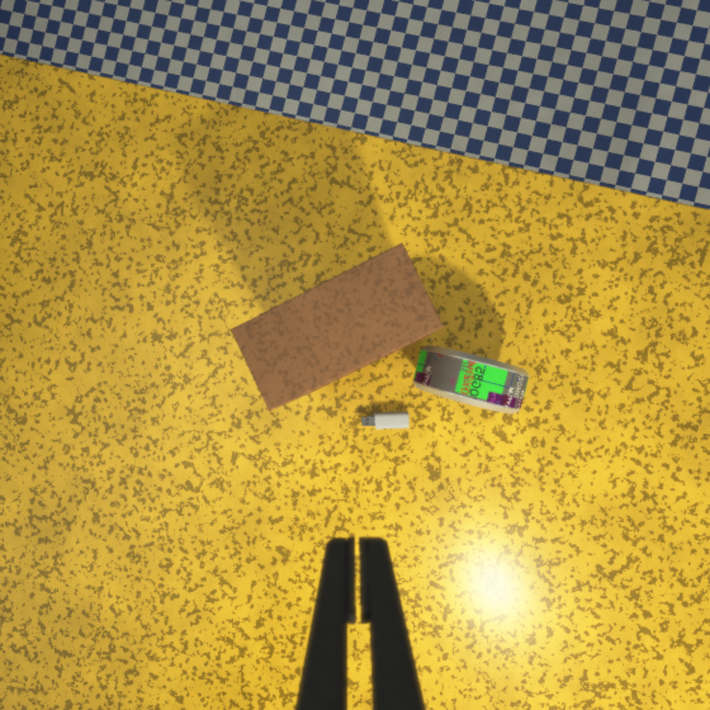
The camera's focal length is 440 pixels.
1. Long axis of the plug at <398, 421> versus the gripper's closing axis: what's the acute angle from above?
Roughly 1°
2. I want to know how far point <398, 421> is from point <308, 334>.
Roughly 15.7 cm
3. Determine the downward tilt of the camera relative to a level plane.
Roughly 85°
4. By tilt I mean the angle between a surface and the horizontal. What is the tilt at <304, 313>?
Roughly 0°
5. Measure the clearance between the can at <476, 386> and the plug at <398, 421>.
Roughly 2.7 cm
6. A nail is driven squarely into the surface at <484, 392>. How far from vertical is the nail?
Roughly 8°
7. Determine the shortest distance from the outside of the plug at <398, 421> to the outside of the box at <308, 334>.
Roughly 3.9 cm
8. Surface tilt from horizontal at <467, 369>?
Roughly 14°
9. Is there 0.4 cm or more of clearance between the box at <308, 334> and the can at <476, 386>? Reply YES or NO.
YES
